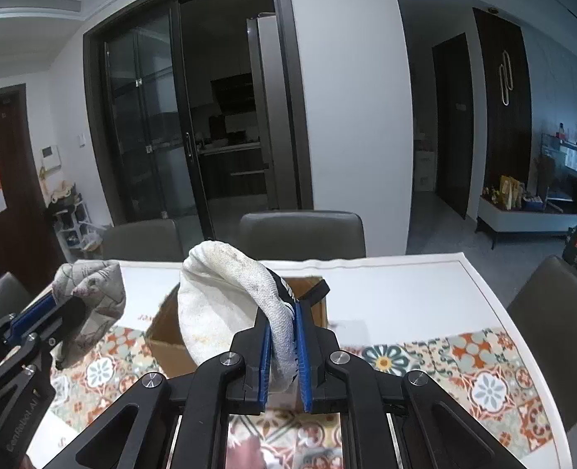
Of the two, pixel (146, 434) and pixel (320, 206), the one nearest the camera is pixel (146, 434).
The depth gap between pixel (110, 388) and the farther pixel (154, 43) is 33.3 inches.
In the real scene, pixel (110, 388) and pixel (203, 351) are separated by 16.4 inches, point to point.
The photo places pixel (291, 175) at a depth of 60.9 inches.
